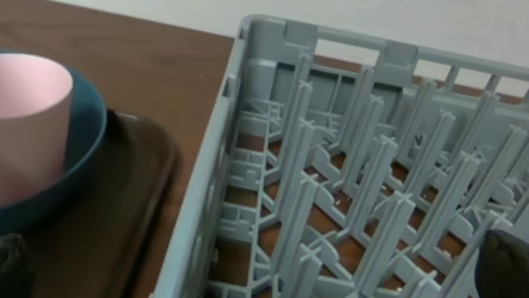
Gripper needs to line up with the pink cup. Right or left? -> left
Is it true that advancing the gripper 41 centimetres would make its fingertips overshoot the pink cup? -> yes
